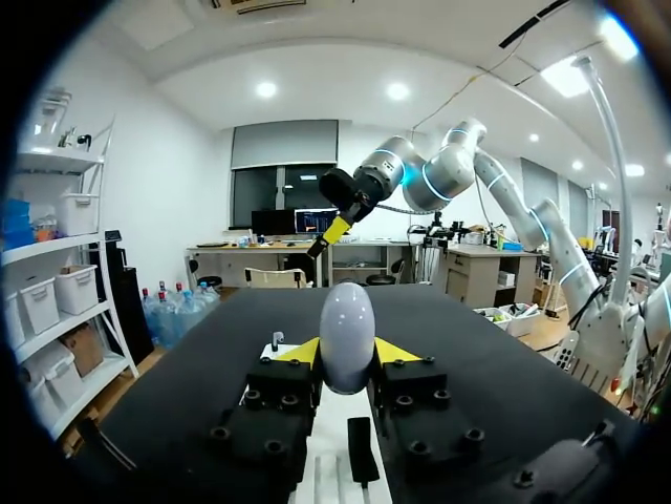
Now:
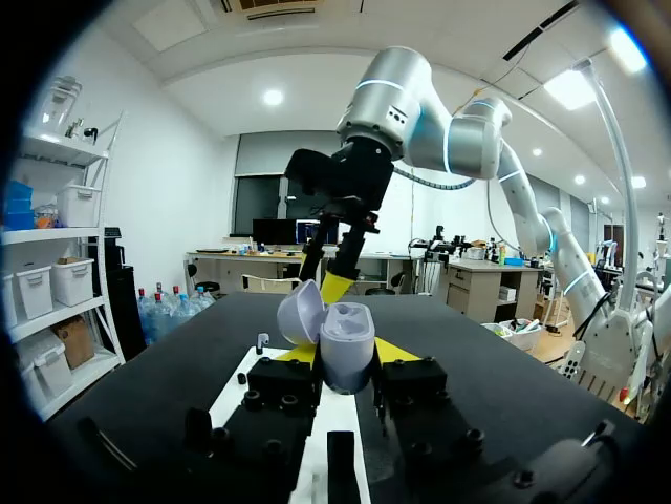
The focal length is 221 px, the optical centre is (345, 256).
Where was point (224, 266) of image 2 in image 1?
[225, 259]
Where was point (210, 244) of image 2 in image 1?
[209, 238]
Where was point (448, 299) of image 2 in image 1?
[447, 284]
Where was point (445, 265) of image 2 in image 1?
[444, 250]
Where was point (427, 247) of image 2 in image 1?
[426, 233]
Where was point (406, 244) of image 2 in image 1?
[405, 229]
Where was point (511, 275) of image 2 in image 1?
[509, 260]
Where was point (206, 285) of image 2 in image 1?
[208, 279]
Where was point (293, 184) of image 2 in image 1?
[290, 173]
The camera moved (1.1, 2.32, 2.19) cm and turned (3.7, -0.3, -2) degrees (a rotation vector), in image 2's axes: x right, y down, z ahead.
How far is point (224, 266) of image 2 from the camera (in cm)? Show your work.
Same point in image 1: (225, 259)
Lens distortion: too large to triangulate
Estimated depth ≈ 259.9 cm
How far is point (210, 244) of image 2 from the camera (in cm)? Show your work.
Same point in image 1: (209, 238)
Lens distortion: too large to triangulate
Estimated depth ≈ 263.0 cm
